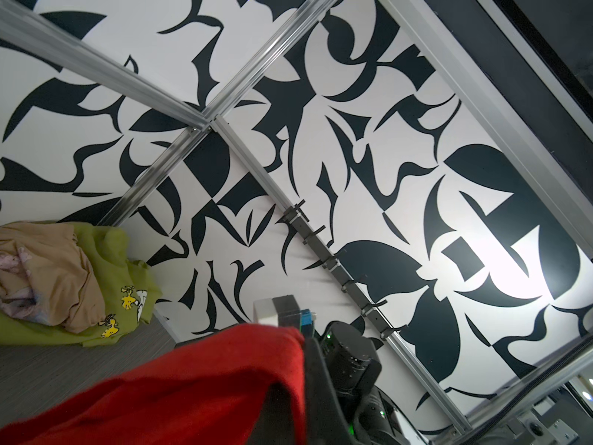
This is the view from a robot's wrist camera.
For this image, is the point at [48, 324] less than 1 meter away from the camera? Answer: yes
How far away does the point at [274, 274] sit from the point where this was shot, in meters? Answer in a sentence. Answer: Seen from the camera, the point at [274, 274] lies at a depth of 0.702 meters.
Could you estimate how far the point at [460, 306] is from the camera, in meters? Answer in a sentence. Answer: From the viewpoint of this photo, the point at [460, 306] is 0.655 meters away.
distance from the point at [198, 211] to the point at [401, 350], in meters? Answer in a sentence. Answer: Between the point at [198, 211] and the point at [401, 350], the distance is 0.651 meters.
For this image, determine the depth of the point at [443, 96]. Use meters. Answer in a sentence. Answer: The point at [443, 96] lies at roughly 0.603 meters from the camera.
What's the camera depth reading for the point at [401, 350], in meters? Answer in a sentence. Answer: Seen from the camera, the point at [401, 350] lies at a depth of 0.660 meters.
